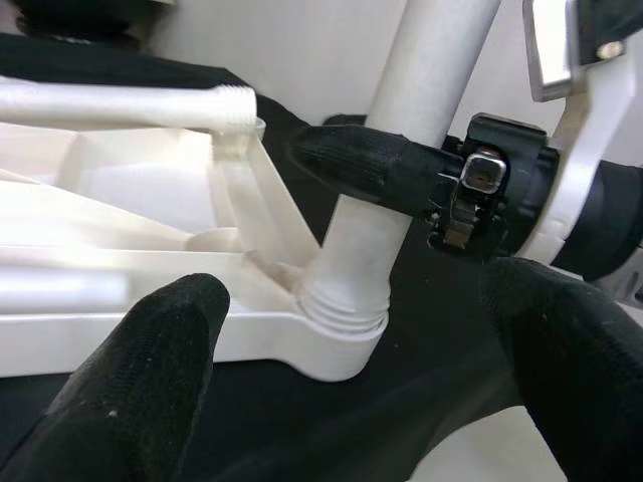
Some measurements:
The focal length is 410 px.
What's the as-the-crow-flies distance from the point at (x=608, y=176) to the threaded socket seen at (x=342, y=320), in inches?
5.7 inches
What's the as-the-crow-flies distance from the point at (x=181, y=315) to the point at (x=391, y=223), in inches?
5.5 inches
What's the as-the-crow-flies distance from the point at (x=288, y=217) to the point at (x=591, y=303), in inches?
11.1 inches
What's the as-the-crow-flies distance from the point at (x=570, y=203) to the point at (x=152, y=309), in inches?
5.2 inches
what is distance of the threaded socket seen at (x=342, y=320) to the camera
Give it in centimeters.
23.5 centimeters
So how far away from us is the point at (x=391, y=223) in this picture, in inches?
7.9 inches
